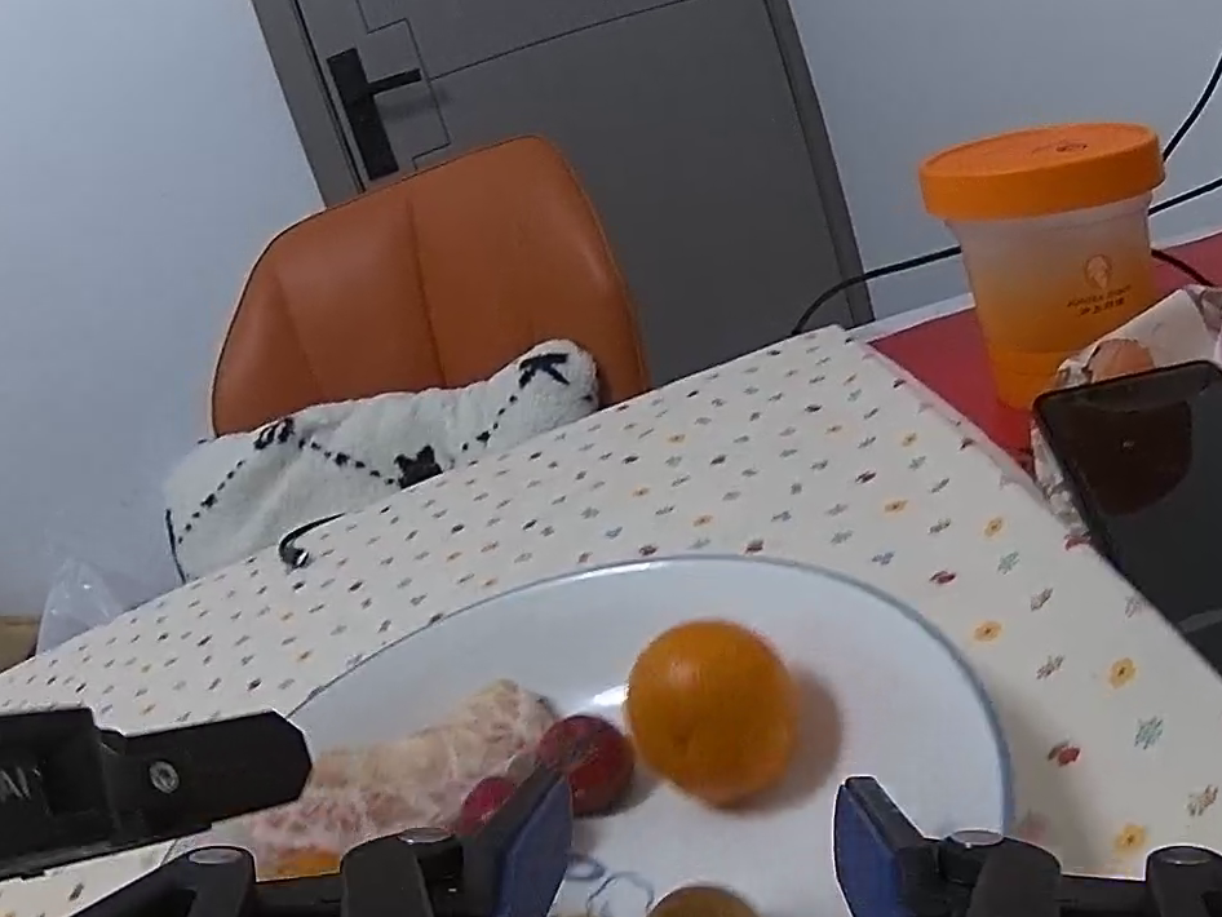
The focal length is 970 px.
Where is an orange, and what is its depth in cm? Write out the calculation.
Position in the image: (709, 691)
Opposite edges: (633, 669), (792, 748)
Size in pixels = sqrt((792 - 633)^2 + (748 - 669)^2) = 178 px
Real size ≈ 4.1 cm
Depth = focal length * real size / size in pixels = 970 * 4.1 / 178 = 22.3 cm
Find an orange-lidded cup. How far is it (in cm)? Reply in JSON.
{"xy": [1046, 213], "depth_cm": 32.8}
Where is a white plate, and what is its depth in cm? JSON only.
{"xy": [897, 709], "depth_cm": 21.0}
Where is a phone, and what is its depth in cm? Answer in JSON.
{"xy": [1204, 510], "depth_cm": 25.8}
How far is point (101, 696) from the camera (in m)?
0.419
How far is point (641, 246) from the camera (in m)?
1.688
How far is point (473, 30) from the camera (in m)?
1.448
